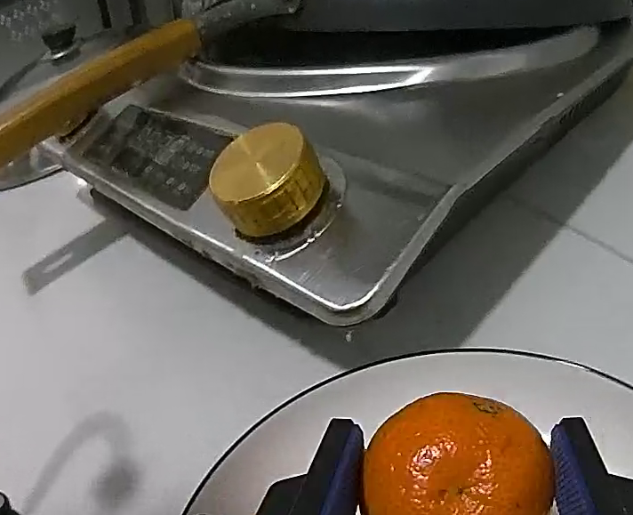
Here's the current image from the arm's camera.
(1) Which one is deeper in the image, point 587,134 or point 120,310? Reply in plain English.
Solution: Of point 120,310 and point 587,134, the one farther from the camera is point 587,134.
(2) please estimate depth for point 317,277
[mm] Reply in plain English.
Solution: The image puts point 317,277 at a depth of 178mm.
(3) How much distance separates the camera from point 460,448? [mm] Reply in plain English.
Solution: The distance between the lens and point 460,448 is 99mm.
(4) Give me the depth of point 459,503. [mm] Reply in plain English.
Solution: The distance between the lens and point 459,503 is 94mm.
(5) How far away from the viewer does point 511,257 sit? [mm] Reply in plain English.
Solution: The range from the camera to point 511,257 is 264mm.
